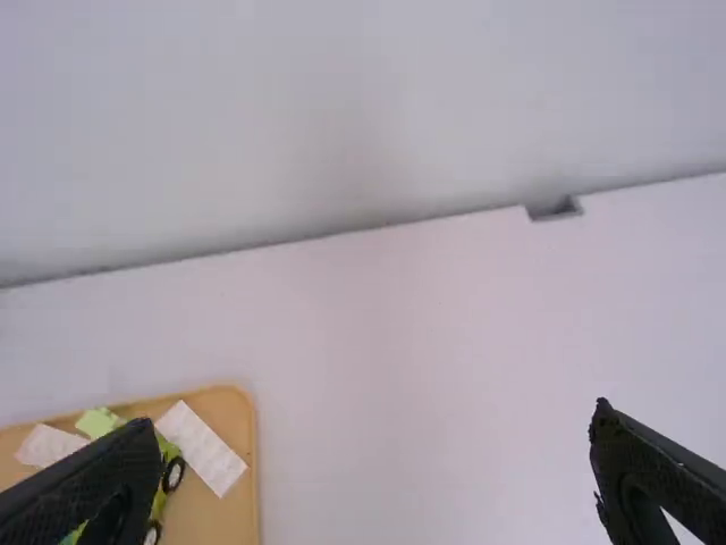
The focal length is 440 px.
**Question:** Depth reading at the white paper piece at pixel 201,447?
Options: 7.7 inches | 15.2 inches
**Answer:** 15.2 inches

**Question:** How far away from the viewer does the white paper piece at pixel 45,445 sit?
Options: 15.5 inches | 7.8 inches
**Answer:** 15.5 inches

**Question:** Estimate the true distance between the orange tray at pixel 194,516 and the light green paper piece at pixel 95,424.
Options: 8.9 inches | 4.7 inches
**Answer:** 4.7 inches

